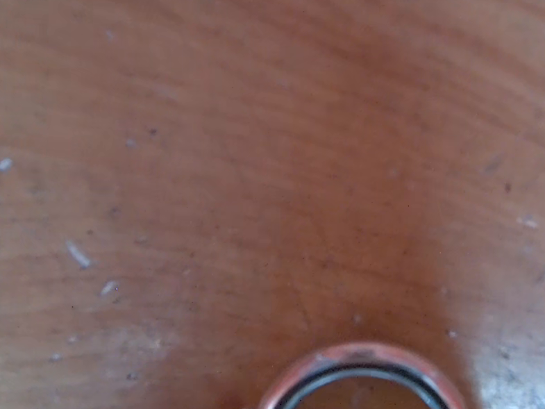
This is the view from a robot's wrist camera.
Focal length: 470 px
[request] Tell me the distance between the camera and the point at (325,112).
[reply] 0.077 m from the camera.
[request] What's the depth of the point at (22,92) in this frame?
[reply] 0.085 m, roughly.
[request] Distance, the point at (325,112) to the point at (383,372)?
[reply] It's about 0.044 m.
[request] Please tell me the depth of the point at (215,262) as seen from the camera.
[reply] Maybe 0.086 m.
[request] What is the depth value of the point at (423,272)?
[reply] About 0.081 m from the camera.
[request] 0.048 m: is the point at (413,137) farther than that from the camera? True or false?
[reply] True.
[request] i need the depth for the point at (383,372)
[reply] Around 0.081 m.
